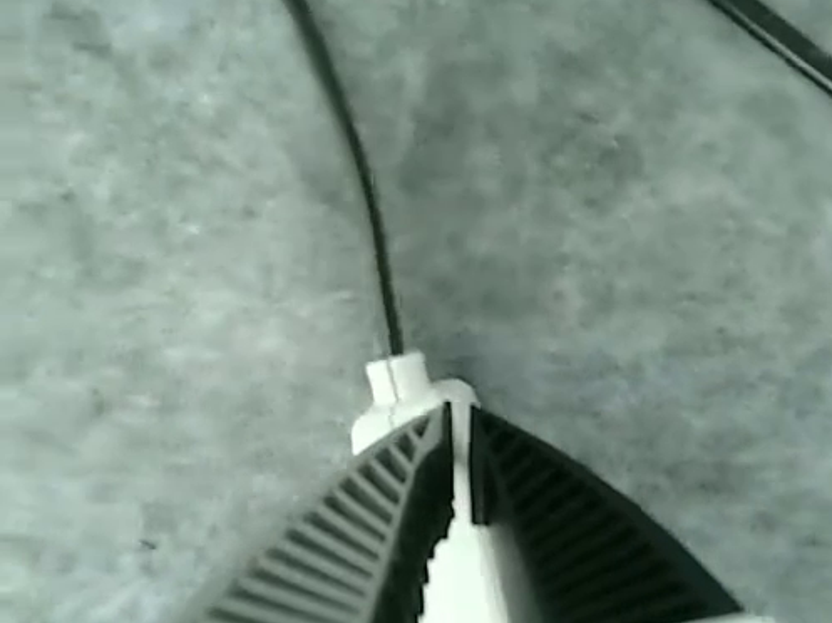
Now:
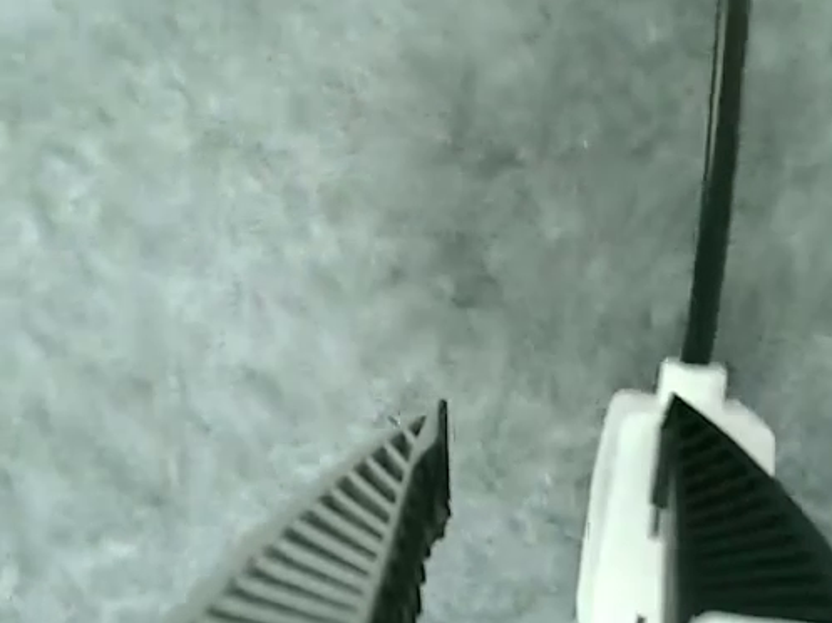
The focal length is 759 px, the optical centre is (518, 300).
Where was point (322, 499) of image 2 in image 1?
on the gripper
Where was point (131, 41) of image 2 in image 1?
out of view
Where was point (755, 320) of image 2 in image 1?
[434, 319]
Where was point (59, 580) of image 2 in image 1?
out of view
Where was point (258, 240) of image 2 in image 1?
out of view
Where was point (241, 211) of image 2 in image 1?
out of view
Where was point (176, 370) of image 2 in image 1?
out of view
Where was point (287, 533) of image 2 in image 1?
on the gripper
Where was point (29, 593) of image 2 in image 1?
out of view
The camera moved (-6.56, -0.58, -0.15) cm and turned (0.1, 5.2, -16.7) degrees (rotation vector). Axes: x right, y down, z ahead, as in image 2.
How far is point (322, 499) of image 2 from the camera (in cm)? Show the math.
Match in image 1: it moves with the camera, so can't triangulate
Depth ≈ 9.6 cm
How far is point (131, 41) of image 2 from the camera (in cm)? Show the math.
Match in image 1: out of view, so can't triangulate
Depth ≈ 12.2 cm
